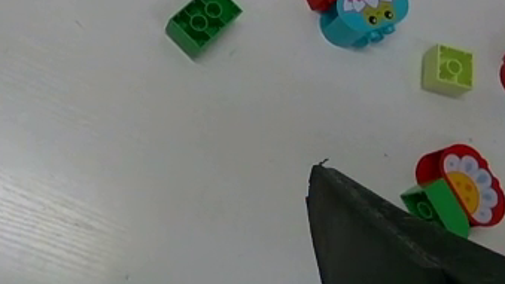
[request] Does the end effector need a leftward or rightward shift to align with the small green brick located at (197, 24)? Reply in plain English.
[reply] Compared with the jaws, the small green brick located at (197, 24) is off to the right.
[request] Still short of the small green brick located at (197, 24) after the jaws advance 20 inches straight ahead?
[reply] No.
